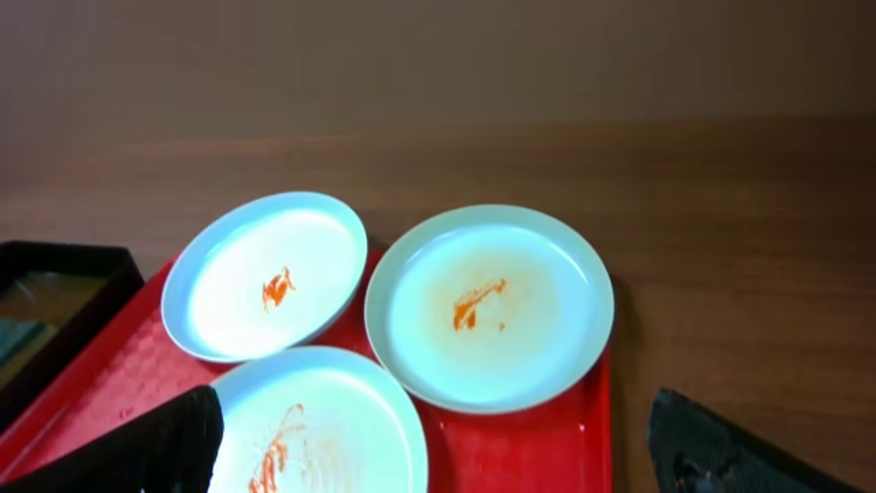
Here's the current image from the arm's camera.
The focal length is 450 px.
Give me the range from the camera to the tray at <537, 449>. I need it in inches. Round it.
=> 11 inches
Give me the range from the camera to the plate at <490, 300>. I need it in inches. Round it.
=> 14 inches
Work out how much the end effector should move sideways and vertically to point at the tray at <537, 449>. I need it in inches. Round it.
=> 2 inches right / 6 inches down
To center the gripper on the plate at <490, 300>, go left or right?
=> right
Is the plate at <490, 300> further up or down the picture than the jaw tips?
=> up
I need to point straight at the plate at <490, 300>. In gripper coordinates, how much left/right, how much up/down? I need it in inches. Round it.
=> 2 inches right / 5 inches down
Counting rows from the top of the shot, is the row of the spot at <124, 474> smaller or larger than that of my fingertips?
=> larger
